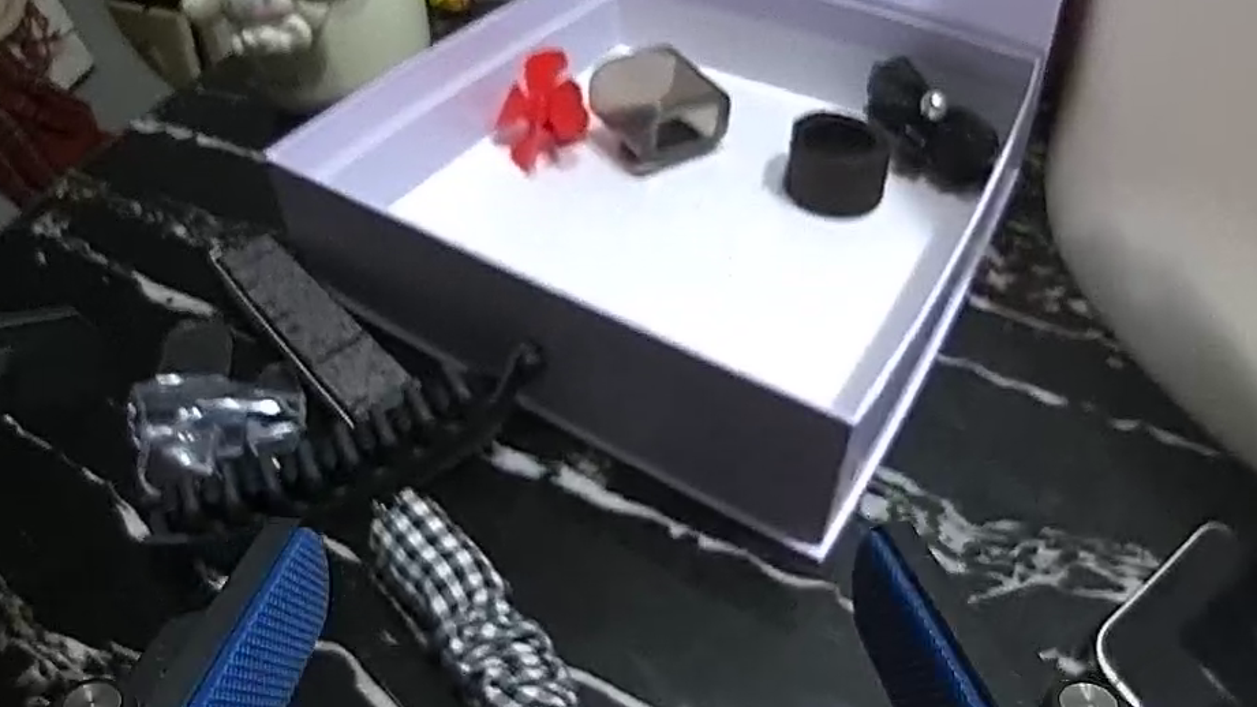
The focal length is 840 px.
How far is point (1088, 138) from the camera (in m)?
0.286
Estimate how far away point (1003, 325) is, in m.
0.280
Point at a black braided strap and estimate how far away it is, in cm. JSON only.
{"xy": [363, 449], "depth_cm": 22.6}
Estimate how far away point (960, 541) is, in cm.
22.0
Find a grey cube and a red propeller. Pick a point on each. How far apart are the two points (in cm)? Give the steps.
Grey cube: pixel (657, 115), depth ≈ 33.3 cm
Red propeller: pixel (541, 108), depth ≈ 35.2 cm
Difference across the image ≈ 4.8 cm
Depth difference = 35.2 - 33.3 = 1.9 cm
Straight-line distance = √(difference across the image² + depth difference²) = √(4.8² + 1.9²) = 5.2 cm
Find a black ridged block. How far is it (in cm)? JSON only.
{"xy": [322, 326], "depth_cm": 27.5}
